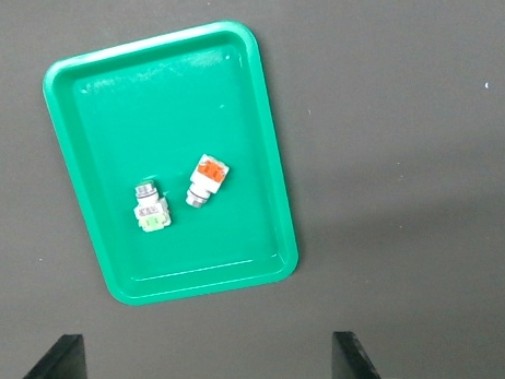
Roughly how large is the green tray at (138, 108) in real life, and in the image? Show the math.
True span ~ 33.2 cm
Edges: (143, 40), (204, 293)
Apparent span = sqrt((204 - 143)**2 + (293 - 40)**2) = 260 px
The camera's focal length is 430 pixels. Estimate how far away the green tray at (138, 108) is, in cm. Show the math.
Depth = focal length * true span / apparent span = 430 * 33.2 / 260 = 54.9 cm
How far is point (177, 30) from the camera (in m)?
0.508
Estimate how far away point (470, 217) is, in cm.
55.4
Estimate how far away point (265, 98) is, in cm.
49.7
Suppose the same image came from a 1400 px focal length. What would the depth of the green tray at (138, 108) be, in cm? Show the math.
Depth = focal length * true span / apparent span = 1400 * 33.2 / 260 = 178.8 cm
